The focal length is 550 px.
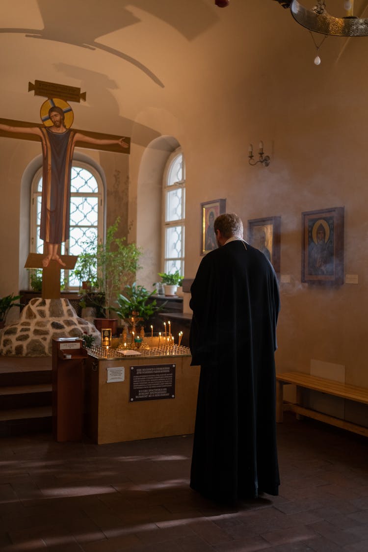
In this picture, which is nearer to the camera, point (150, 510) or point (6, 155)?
point (150, 510)

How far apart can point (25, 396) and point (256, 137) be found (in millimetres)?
4365

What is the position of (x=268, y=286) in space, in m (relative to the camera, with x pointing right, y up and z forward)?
(0.60, -0.08, 3.86)

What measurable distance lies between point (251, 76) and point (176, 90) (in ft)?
6.38

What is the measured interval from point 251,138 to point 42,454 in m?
4.82

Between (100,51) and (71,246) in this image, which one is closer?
(100,51)

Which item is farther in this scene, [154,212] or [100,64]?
[154,212]

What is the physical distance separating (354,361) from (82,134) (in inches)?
187

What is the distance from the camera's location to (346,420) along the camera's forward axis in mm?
5773

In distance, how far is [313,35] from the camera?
607 cm

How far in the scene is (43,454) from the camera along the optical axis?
15.5 ft

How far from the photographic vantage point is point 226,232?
12.7 ft

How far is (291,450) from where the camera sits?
502cm

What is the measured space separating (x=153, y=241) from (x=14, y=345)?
4.63 m

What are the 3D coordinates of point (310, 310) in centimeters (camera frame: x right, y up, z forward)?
(145, -39, 624)

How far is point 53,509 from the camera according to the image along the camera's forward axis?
3.58 metres

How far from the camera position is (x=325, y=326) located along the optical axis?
6039 millimetres

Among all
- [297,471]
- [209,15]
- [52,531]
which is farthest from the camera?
[209,15]

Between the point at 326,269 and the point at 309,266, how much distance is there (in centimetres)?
29

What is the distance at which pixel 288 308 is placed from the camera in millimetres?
6594

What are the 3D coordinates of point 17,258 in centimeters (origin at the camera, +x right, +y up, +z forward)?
(-333, 35, 1089)

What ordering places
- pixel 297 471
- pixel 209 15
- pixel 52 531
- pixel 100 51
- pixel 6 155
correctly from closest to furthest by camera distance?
pixel 52 531 < pixel 297 471 < pixel 209 15 < pixel 100 51 < pixel 6 155

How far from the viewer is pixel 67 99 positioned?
24.3ft
